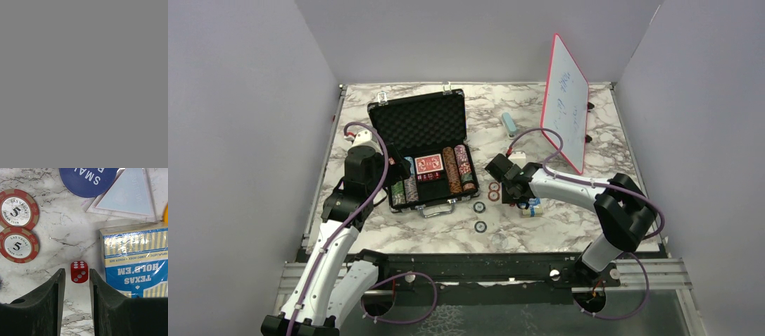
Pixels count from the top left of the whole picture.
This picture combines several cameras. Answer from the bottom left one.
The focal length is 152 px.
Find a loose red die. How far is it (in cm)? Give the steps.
Location: (79, 272)
Edges: (79, 260), (79, 283)
Size in pixels = 283 − 260 = 23 px
True size ≈ 2.3 cm
Distance = focal length × true size ÷ size in pixels = 152 × 2.3 ÷ 23 = 15.2 cm
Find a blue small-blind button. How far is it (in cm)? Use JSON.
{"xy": [88, 176], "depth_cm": 12.5}
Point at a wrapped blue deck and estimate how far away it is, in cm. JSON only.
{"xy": [137, 259], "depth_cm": 14.4}
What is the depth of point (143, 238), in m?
0.136
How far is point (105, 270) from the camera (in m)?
0.148
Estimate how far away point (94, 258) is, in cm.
16.5
